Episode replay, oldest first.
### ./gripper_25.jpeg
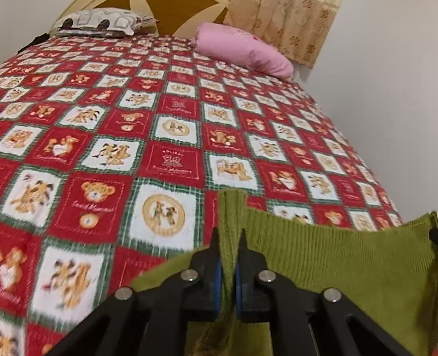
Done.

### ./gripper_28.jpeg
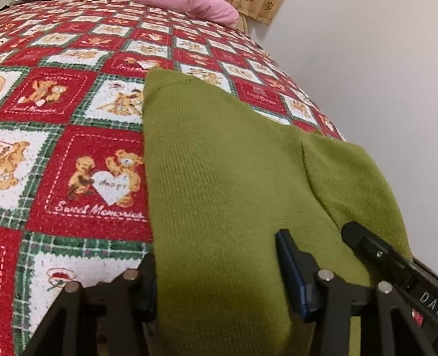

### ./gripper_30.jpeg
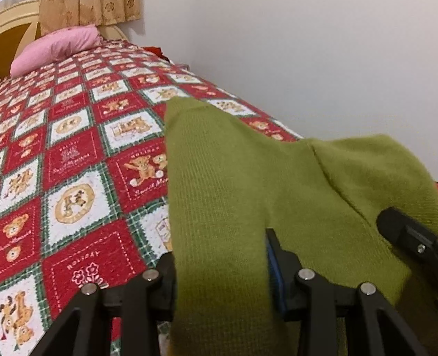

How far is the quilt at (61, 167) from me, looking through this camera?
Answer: 211 millimetres
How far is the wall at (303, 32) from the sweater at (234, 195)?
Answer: 1199 millimetres
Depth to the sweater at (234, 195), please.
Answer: 101 millimetres
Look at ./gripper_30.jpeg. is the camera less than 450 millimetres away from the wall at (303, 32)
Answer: Nope
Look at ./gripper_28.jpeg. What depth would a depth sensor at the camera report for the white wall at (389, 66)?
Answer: 875 millimetres
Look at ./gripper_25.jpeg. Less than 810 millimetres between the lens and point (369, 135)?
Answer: Nope
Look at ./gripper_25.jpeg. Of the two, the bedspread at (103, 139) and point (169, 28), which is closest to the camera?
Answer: The bedspread at (103, 139)
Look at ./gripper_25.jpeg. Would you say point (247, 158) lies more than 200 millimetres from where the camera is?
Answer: Yep
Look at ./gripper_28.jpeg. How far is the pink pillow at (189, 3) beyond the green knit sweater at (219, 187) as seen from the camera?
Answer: 612 millimetres
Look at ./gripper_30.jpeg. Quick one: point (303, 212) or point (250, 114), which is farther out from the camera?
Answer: Point (250, 114)
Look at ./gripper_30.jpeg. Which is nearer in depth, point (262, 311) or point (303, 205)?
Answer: Point (262, 311)
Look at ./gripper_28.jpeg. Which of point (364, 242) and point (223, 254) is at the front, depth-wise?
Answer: Point (223, 254)
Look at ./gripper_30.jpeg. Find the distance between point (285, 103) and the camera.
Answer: 1223 millimetres
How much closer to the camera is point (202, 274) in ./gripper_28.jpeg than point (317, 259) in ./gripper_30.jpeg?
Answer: 38 millimetres
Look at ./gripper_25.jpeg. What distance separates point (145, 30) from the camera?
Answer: 1068 millimetres
